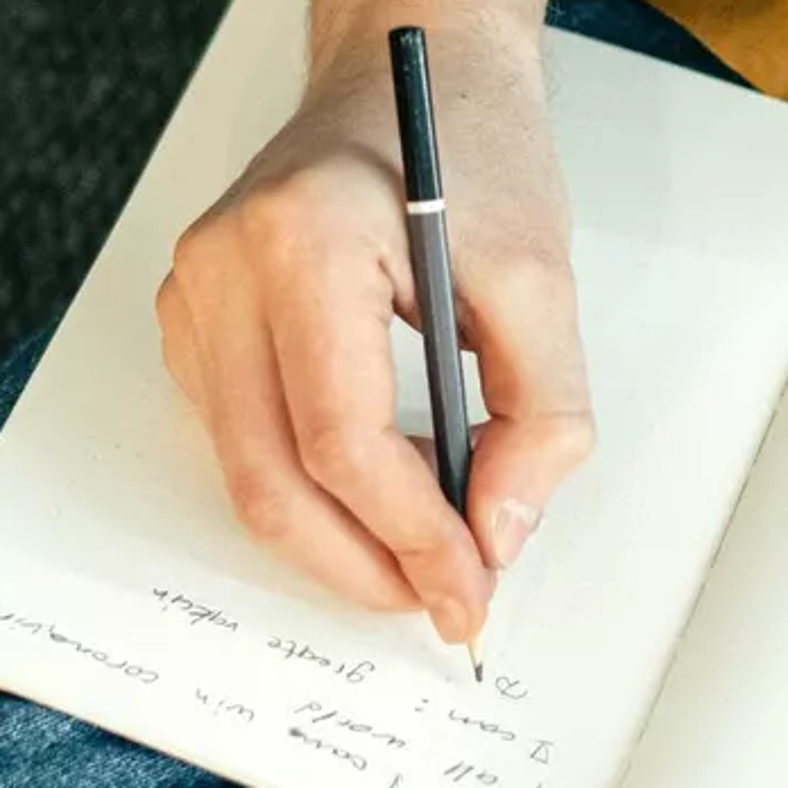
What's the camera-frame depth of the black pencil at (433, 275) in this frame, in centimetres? 52.7 cm
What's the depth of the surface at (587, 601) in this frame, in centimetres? 55.4 cm
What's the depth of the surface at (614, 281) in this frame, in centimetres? 58.6 cm
